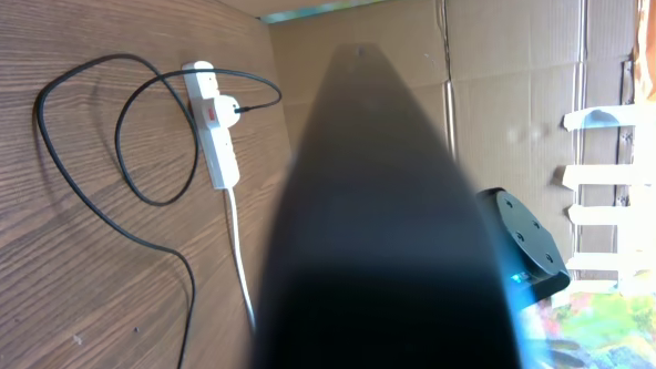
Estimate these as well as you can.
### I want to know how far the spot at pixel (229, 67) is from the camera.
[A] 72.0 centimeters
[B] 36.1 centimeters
A

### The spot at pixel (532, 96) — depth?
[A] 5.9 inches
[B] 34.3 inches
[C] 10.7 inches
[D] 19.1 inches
B

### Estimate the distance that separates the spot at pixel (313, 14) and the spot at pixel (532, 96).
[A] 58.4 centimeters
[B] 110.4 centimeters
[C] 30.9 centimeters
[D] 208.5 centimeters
A

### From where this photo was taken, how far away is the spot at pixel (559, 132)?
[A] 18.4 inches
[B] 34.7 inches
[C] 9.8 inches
B

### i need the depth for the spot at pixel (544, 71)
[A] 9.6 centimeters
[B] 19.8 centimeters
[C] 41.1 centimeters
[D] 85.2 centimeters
D

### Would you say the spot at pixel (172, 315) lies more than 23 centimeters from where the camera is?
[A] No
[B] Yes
B

